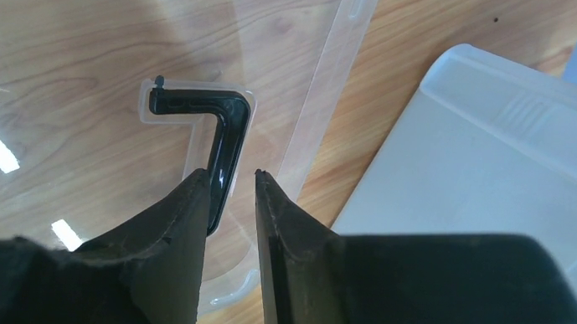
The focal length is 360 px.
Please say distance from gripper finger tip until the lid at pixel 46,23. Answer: Approx. 0.09 meters.
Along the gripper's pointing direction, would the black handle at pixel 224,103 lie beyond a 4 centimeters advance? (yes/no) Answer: No.
